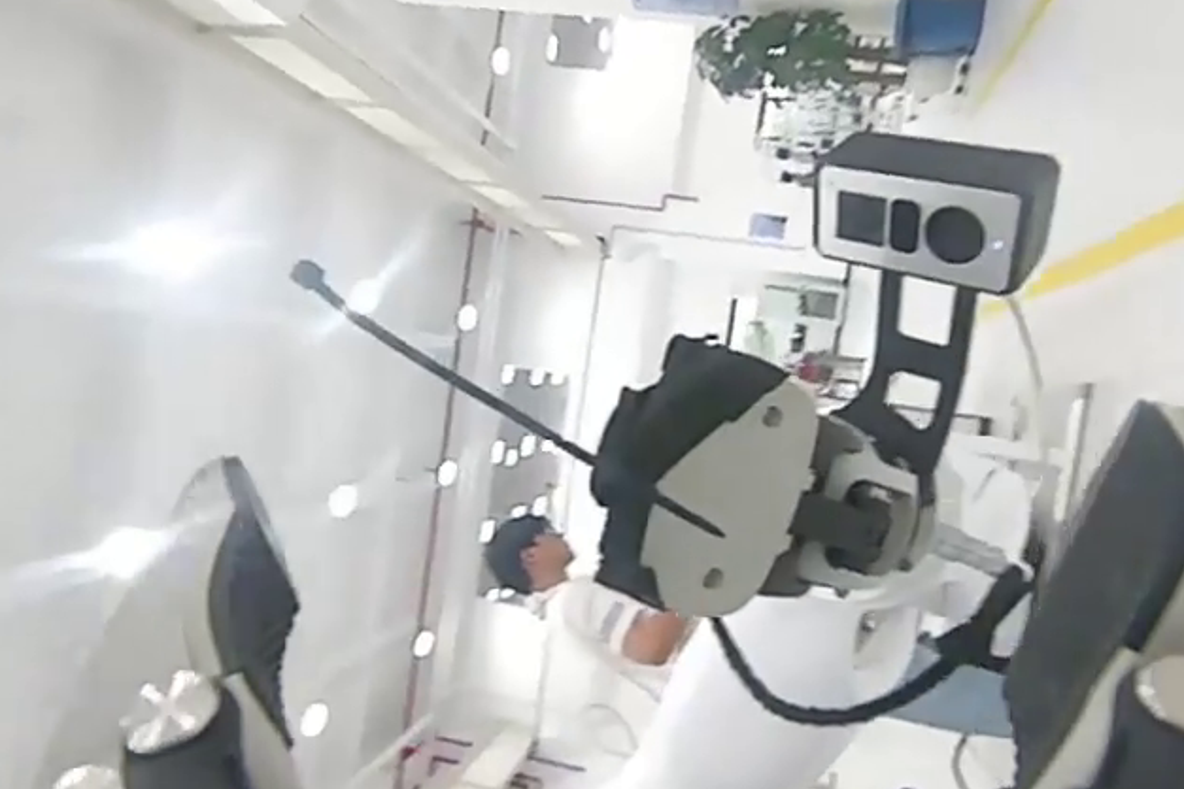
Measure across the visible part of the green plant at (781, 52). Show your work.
Physical size ≈ 111.3 cm
Opposite edges: (695, 58), (859, 48)
Apparent size = √((859 - 695)² + (58 - 48)²) = 164 px
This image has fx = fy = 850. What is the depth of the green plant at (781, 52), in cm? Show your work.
Depth = focal length × physical size / apparent size = 850 × 111.3 / 164 = 576.9 cm
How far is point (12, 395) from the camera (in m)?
4.185
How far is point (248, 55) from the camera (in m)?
5.414
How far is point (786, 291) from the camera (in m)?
7.030
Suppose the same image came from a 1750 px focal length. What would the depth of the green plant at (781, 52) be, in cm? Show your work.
Depth = focal length × physical size / apparent size = 1750 × 111.3 / 164 = 1187.7 cm
